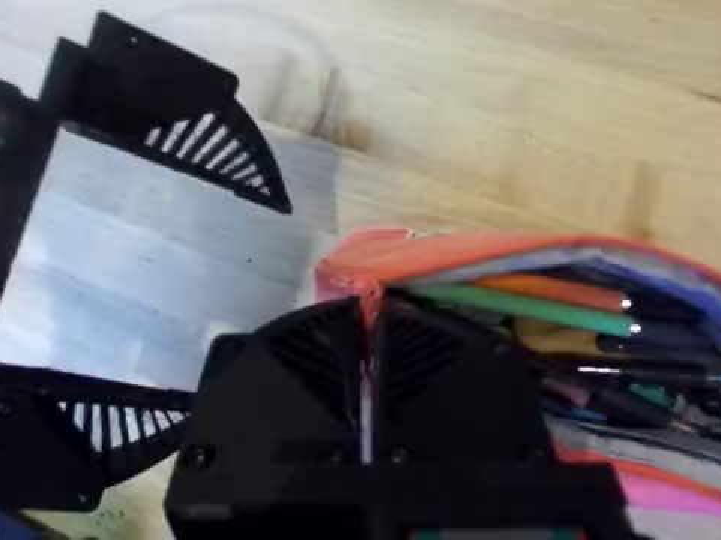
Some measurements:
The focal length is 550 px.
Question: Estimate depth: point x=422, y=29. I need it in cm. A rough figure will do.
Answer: Approximately 33 cm.

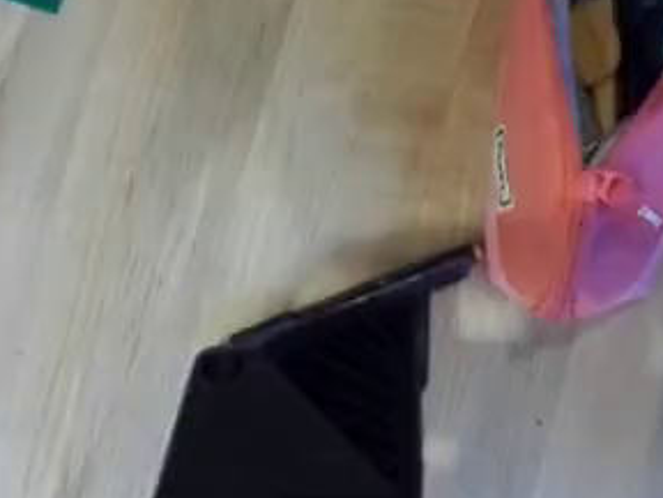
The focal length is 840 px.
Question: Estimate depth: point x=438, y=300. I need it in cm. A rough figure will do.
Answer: Approximately 41 cm.

